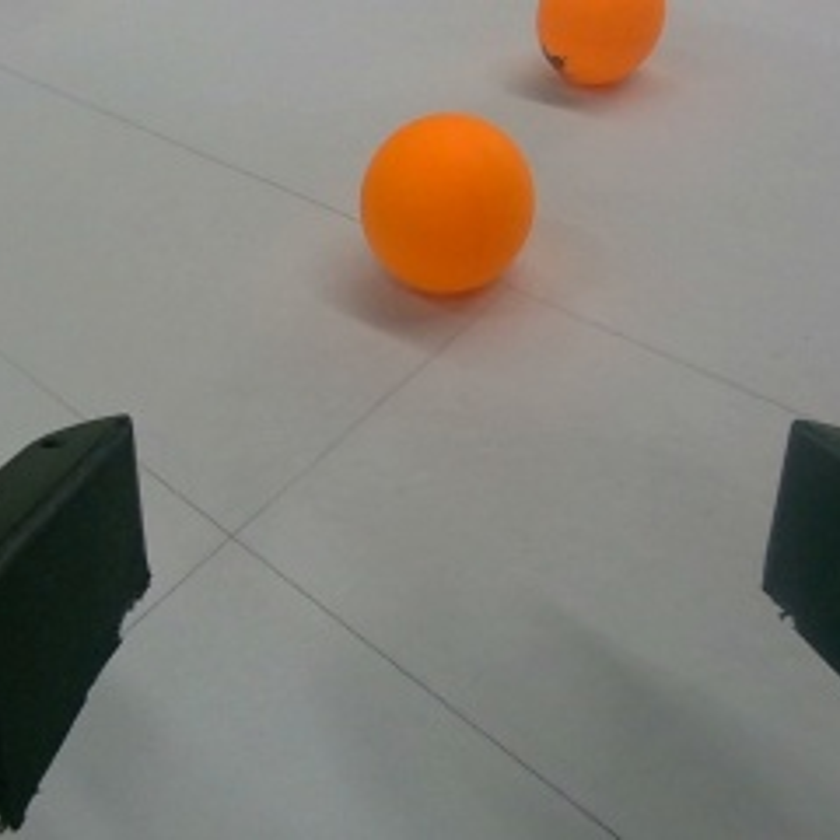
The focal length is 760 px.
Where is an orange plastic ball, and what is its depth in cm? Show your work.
Location: (449, 183)
Edge pixels: (448, 113), (448, 292)
Size in the image = 292 - 113 = 179 px
Actual size ≈ 3.8 cm
Depth = focal length × actual size / size in the image = 760 × 3.8 / 179 = 16.1 cm
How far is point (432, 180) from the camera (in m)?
0.160
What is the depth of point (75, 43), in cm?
31.1
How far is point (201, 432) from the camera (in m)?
0.163
